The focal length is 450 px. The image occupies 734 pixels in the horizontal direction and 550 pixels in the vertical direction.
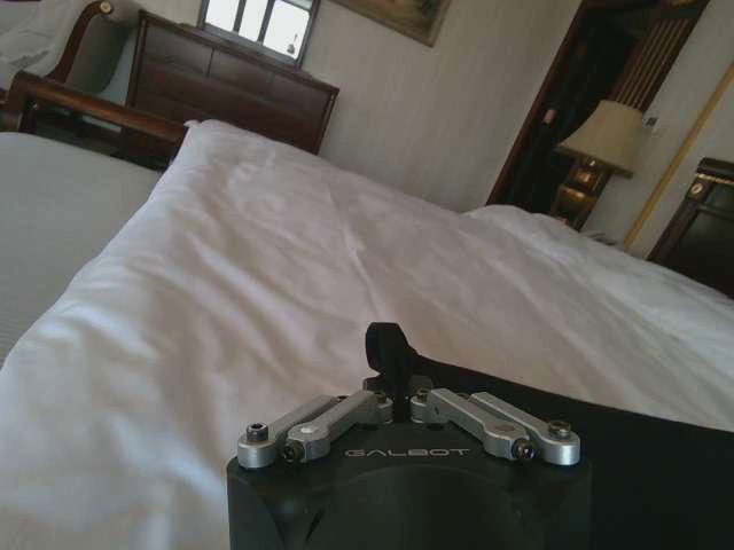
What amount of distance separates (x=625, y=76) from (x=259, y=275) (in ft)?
9.869

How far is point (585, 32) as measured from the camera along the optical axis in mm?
3292

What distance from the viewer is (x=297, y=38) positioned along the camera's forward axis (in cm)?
302.8

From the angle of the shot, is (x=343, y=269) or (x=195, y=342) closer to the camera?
(x=195, y=342)

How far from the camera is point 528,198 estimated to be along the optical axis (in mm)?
3703

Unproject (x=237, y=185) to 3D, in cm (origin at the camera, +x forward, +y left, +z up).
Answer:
(87.1, 25.5, 18.6)

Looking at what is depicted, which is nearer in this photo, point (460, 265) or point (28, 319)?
point (28, 319)

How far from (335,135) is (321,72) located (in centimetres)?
44.2

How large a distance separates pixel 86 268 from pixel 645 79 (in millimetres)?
3025

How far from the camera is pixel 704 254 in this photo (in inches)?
79.18

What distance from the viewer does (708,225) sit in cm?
202.4

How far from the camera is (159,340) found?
349 mm

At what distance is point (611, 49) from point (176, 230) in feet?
12.272

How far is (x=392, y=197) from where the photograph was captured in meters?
1.297

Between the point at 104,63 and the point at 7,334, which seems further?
the point at 104,63

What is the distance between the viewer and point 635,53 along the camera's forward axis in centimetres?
267.9

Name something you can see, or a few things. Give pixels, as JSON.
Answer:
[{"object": "black fabric", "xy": [654, 458]}]

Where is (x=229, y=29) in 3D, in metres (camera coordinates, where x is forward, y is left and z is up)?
(2.923, 0.913, 1.643)
